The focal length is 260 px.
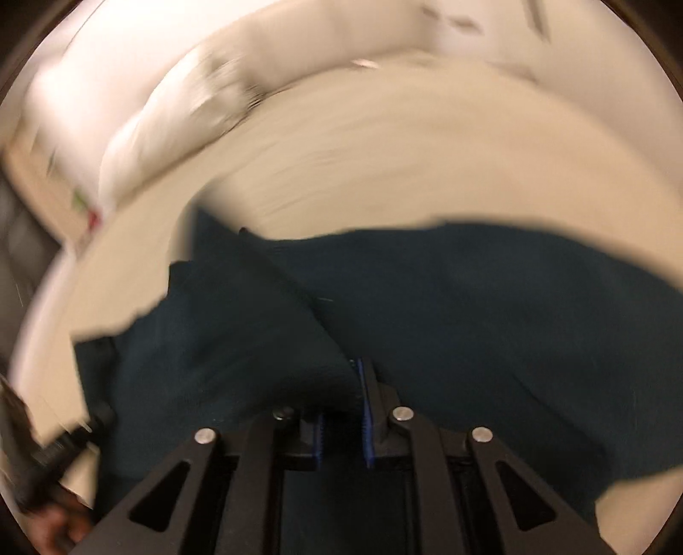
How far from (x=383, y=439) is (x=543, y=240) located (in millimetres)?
145

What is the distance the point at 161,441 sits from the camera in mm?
135

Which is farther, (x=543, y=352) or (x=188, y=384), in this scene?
(x=188, y=384)

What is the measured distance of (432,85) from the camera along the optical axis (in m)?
0.42

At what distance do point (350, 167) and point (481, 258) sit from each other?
0.20 meters

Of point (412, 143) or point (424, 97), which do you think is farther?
point (424, 97)

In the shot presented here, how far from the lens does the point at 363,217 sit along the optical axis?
21.5 centimetres

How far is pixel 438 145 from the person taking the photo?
0.25 m

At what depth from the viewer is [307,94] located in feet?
2.46

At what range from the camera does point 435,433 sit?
0.07m

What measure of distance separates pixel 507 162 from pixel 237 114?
1.17 meters

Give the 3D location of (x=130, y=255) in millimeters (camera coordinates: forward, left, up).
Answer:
(464, 495, 90)

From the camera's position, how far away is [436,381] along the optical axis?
10.8cm

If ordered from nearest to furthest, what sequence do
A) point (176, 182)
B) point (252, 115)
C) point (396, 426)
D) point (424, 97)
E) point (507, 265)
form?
point (396, 426), point (507, 265), point (424, 97), point (176, 182), point (252, 115)

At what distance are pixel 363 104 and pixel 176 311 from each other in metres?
0.51

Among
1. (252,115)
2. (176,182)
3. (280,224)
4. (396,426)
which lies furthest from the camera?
(252,115)

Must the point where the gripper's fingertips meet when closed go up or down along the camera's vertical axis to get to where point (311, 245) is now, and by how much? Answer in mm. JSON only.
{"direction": "up", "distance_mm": 73}

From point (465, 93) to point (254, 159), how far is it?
1.420 ft

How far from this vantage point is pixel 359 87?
1.888 ft

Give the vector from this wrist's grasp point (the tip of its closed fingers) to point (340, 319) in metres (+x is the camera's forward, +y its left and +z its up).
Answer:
(0.019, 0.002, 0.022)

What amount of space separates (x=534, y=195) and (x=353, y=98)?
20.80 inches

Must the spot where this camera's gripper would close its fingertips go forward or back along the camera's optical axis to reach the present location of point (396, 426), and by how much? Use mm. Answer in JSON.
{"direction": "back", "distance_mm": 56}

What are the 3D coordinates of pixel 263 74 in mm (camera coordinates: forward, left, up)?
(1084, 459, 1285)

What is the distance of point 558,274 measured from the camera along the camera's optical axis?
107 mm

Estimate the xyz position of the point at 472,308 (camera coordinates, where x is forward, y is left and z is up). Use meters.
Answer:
(0.122, -0.067, -0.007)

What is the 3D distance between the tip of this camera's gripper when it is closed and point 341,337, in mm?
17

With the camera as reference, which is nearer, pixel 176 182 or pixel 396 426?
pixel 396 426
